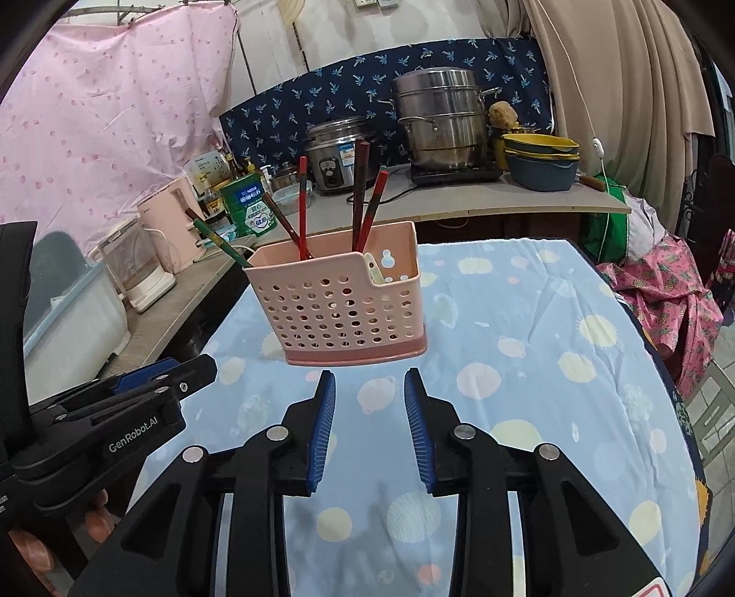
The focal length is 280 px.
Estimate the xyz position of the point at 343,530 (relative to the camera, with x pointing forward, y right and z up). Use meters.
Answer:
(0.191, -0.023, -0.192)

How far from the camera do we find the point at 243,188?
685 millimetres

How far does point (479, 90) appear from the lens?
1.958 ft

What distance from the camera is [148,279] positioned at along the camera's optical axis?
56.0 cm

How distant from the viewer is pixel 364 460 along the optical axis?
24.3cm

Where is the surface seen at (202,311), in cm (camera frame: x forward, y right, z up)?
(67.5, -44.9, -0.8)

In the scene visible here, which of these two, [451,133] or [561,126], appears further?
[561,126]

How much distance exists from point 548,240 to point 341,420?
0.501m

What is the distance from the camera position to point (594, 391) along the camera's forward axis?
22.4 centimetres

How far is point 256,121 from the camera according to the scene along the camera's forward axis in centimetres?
100.5

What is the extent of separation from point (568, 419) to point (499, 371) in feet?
0.316

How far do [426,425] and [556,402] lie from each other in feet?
0.770

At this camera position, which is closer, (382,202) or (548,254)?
(548,254)

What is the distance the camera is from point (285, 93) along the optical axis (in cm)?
91.0

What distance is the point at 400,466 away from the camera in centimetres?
23.1

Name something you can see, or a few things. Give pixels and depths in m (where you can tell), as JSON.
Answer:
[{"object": "pale spoon handle", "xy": [375, 271]}, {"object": "pink perforated utensil holder", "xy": [340, 307], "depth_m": 0.296}, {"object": "light blue dotted tablecloth", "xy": [528, 348], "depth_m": 0.296}]

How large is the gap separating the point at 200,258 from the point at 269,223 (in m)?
0.230

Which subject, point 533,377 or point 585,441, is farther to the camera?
point 533,377
